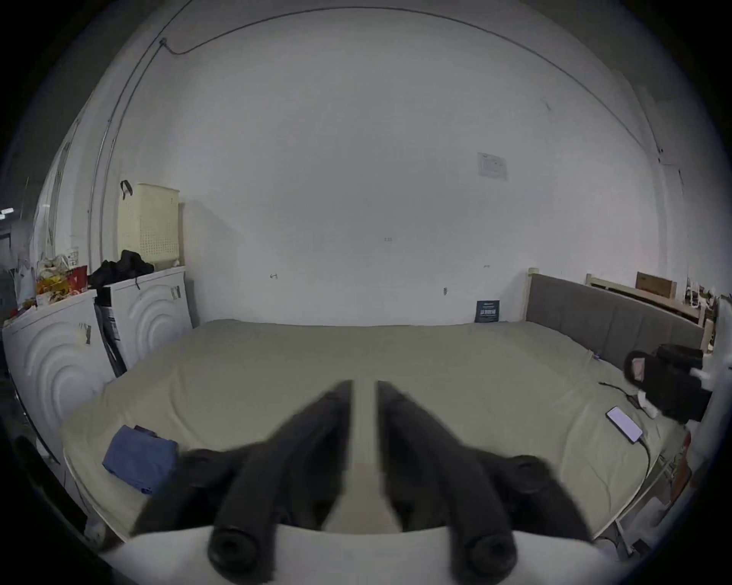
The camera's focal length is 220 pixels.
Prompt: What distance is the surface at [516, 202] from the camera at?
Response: 42.6 in

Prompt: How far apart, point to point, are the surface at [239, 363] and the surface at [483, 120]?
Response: 73.5 in

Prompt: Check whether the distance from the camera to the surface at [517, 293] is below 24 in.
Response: no

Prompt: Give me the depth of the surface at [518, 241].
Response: 44.4 in

